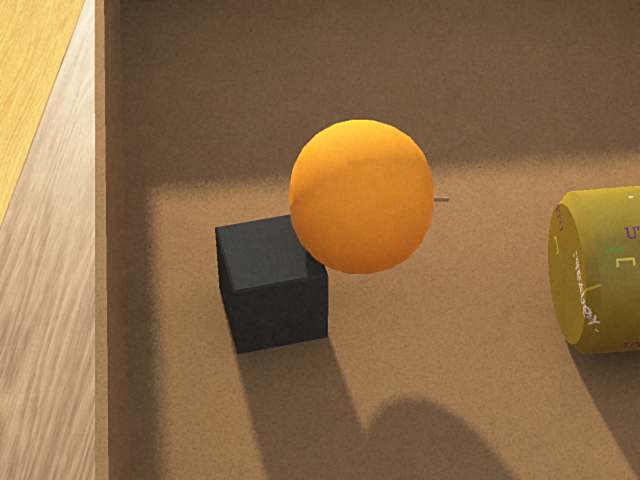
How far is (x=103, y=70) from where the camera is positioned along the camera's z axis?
2.479 ft

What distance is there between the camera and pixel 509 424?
28.83 inches

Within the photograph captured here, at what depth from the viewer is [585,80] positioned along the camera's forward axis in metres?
0.938

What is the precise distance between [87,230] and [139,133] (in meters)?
0.089

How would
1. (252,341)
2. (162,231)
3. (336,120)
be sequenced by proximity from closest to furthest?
(252,341)
(162,231)
(336,120)

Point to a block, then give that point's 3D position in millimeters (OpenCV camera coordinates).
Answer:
(270, 285), at (-26, 24, 734)

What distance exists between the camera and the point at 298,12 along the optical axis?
0.993 meters

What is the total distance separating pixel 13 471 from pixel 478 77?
41.5 cm

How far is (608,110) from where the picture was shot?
91.6cm

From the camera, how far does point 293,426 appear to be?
0.731 meters

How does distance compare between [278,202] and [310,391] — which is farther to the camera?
[278,202]

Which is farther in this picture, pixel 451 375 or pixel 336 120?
pixel 336 120

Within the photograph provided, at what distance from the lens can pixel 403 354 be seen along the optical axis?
30.17 inches

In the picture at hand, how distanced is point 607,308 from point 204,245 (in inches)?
9.68

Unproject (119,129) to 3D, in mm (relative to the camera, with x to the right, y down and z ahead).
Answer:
(-123, -68, 855)

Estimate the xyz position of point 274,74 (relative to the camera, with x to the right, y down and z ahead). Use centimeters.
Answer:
(-3.1, -11.2, 94.2)

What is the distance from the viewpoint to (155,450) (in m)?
0.720

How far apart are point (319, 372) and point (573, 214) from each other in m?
0.160
